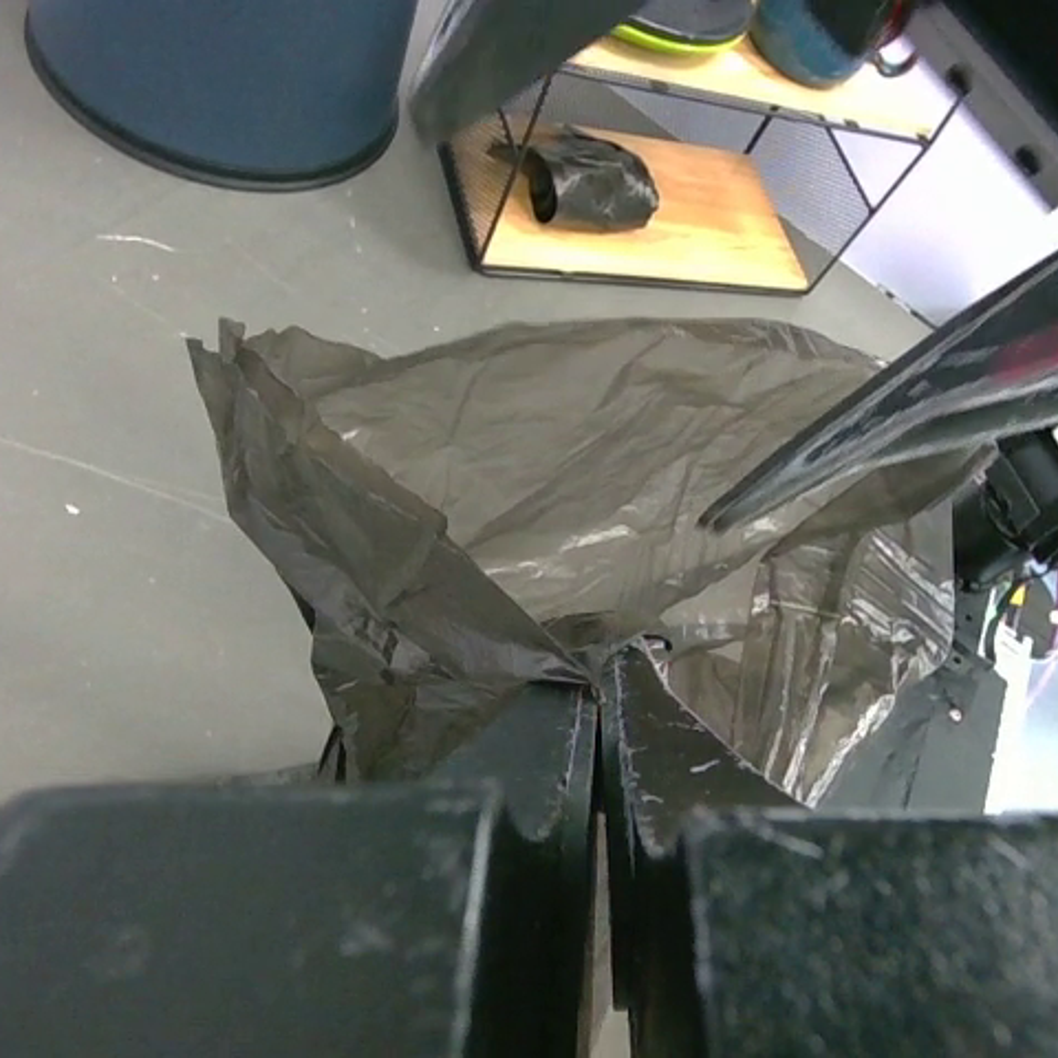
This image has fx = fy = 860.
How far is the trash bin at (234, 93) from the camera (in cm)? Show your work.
Real size ≈ 20.6 cm
Edges: (51, 94), (395, 94)
Size in pixels = 395 − 51 = 344 px
Distance = focal length × real size ÷ size in pixels = 860 × 20.6 ÷ 344 = 51.5 cm
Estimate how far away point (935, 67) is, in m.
0.159
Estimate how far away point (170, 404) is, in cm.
45.7
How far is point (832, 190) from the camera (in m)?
0.804
